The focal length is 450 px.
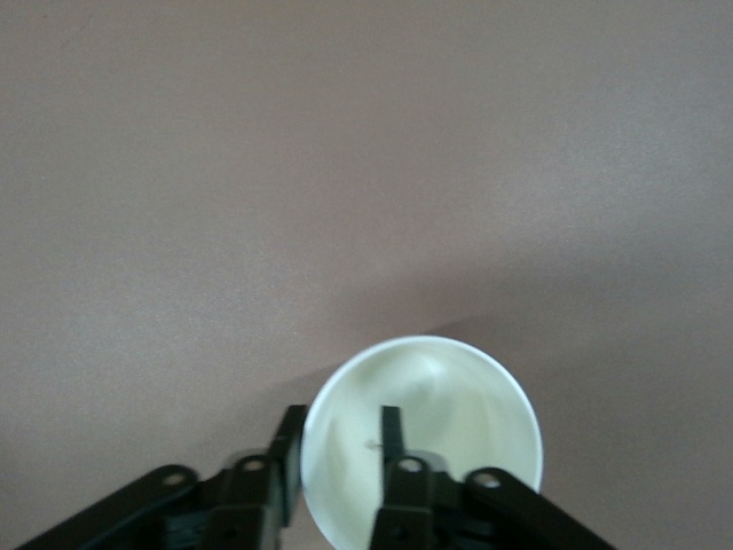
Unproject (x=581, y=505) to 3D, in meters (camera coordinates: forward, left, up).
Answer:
(0.218, -0.104, -0.112)

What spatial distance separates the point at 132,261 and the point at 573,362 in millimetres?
229

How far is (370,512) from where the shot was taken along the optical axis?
15.8 centimetres

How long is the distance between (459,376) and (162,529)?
0.404ft

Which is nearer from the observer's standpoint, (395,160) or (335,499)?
(335,499)

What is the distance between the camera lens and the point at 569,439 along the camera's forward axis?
220mm

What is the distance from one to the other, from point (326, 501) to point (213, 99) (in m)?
0.20

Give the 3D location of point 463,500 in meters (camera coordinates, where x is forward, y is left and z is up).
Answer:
(0.110, -0.023, -0.055)

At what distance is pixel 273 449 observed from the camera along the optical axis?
0.430 ft

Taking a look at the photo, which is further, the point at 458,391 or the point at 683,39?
the point at 683,39

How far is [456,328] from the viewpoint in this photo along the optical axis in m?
0.22

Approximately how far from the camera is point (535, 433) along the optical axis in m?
0.14

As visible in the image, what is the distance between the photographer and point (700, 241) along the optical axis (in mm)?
227

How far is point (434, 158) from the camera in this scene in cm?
22.9

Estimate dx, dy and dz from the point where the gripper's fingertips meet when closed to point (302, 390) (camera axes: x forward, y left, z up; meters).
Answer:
(0.056, 0.023, 0.008)

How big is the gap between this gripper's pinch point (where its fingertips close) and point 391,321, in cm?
7.5

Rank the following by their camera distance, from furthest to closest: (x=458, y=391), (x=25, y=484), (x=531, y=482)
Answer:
(x=25, y=484)
(x=458, y=391)
(x=531, y=482)

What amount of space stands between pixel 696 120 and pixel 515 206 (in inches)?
4.22

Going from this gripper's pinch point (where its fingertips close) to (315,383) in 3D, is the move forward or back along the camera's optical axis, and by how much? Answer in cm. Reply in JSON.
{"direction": "forward", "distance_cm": 5.7}

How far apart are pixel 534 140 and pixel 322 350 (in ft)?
0.50

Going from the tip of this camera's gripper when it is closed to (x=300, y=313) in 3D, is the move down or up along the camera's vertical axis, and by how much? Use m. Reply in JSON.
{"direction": "up", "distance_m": 0.046}

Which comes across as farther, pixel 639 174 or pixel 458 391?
pixel 639 174

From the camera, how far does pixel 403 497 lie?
10.1 centimetres

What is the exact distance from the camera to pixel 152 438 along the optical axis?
21.9 cm

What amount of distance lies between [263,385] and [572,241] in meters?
0.17

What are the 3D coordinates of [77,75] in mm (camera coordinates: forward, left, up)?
(230, 153, 107)

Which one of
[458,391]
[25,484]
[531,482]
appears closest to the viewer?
[531,482]
